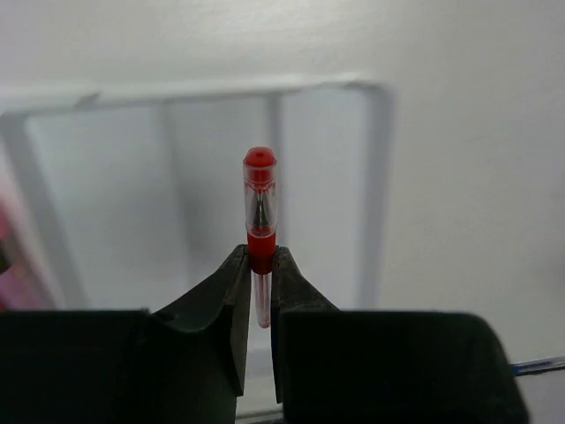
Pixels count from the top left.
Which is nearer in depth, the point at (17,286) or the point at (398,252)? The point at (17,286)
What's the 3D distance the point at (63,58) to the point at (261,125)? 14.4 cm
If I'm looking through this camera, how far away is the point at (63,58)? 23.4 cm
